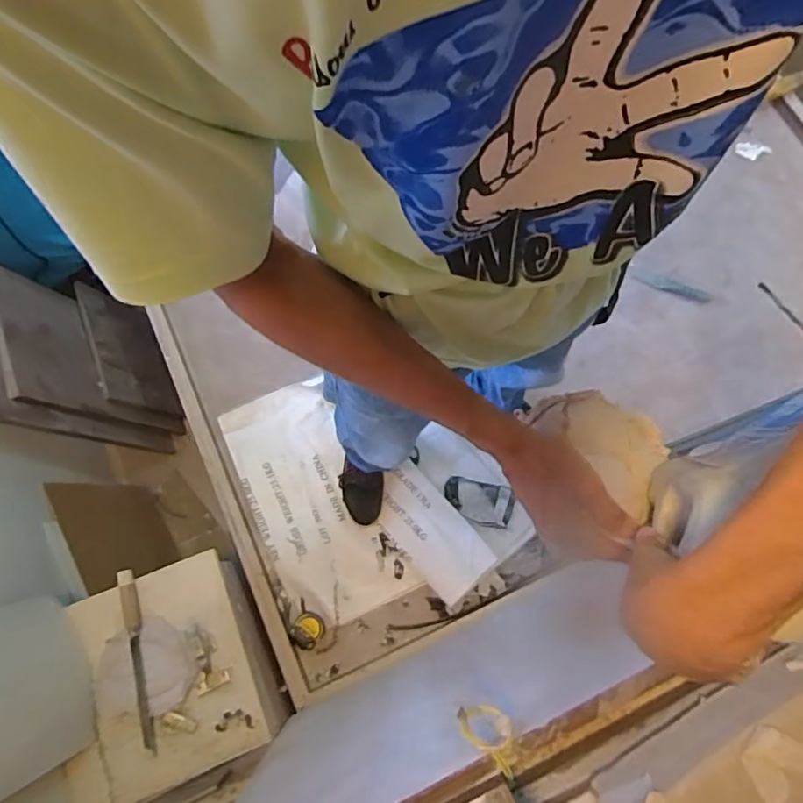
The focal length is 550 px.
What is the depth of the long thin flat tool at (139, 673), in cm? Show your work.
Edge pixels: (125, 570), (154, 755)
Physical size across the line of sight ≈ 33.7 cm
Size in pixels = √((154 − 125)² + (755 − 570)²) = 187 px
Distance = focal length × physical size / size in pixels = 550 × 33.7 / 187 = 99.1 cm
